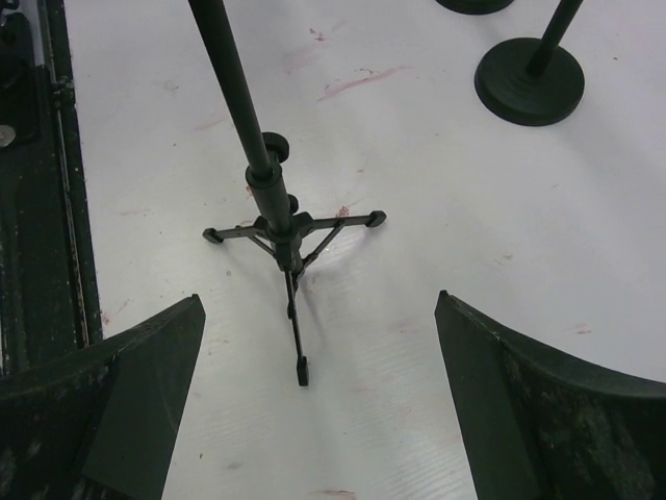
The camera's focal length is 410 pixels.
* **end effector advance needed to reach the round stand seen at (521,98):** 30.1 cm.
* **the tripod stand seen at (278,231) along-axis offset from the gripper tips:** 9.9 cm.
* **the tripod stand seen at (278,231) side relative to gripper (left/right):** Left.
